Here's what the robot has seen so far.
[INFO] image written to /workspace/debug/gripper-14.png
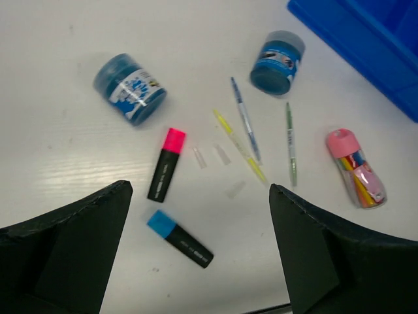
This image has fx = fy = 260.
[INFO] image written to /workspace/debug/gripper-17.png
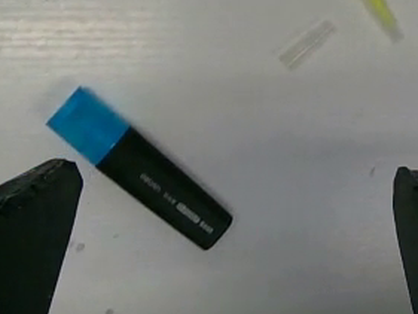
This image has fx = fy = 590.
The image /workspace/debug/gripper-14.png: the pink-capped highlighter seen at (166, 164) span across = 1.0in.
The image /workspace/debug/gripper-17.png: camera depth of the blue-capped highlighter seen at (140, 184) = 11.5in.
